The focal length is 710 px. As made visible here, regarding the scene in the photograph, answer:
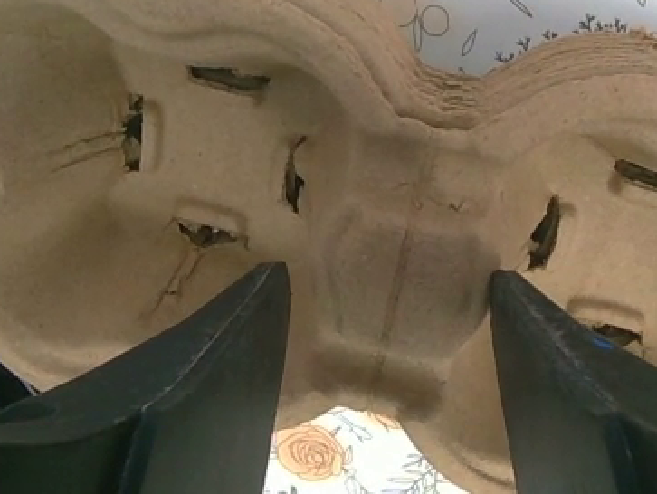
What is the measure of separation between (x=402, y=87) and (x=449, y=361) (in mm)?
60

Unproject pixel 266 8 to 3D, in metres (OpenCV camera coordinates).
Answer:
(-0.011, -0.043, 0.125)

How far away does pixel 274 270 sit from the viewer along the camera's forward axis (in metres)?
0.145

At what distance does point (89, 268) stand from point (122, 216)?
0.017 metres

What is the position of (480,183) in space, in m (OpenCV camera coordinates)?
(0.029, -0.012, 0.133)

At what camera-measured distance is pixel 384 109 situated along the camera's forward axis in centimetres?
12.9

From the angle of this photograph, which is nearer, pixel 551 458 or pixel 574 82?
pixel 551 458

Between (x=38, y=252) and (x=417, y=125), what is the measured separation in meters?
0.101

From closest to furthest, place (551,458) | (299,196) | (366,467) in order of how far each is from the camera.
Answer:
1. (551,458)
2. (299,196)
3. (366,467)

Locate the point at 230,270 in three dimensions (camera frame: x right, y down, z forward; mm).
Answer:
(-25, 6, 191)

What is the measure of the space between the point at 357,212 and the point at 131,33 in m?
0.055

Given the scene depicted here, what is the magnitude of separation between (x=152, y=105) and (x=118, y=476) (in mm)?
131

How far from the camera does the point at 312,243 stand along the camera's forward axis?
157 mm

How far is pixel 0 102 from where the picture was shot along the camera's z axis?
15.5 cm

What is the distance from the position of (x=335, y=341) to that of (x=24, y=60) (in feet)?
0.296

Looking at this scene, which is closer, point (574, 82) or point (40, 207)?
point (574, 82)

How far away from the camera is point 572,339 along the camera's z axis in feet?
0.333

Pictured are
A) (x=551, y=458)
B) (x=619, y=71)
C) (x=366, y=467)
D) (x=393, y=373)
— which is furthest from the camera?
(x=366, y=467)

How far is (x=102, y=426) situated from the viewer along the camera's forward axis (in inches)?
2.72

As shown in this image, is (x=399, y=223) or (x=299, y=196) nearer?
(x=399, y=223)

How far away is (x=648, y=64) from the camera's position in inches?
4.79

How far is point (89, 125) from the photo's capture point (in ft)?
0.583

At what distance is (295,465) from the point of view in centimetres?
27.9
